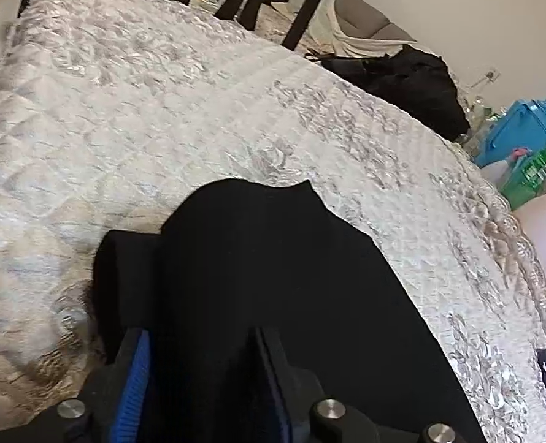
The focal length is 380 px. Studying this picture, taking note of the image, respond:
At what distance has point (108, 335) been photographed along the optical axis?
0.130 metres

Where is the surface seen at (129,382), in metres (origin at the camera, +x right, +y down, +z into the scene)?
(-0.034, 0.040, 0.083)

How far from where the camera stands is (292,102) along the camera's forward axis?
0.443 meters

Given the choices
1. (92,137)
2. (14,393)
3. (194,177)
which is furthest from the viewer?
(194,177)

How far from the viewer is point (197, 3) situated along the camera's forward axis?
4.968 feet

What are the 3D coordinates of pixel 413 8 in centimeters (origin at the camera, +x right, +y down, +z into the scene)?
(112.8, -156.9, 237.4)

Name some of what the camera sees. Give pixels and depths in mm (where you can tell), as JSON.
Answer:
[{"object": "quilted table cover", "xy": [143, 136], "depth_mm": 236}, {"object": "black pants", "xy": [266, 283]}]

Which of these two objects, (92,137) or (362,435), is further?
(92,137)

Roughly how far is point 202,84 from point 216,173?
0.127m

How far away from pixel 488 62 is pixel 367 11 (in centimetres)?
103.6

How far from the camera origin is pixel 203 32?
445mm

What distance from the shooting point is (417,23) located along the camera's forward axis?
2353 millimetres

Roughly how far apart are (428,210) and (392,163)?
85mm

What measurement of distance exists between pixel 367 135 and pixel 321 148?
0.175m

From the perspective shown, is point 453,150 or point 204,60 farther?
point 453,150

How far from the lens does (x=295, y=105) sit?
443 millimetres

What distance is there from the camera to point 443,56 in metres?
2.210

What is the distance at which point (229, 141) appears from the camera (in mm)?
294
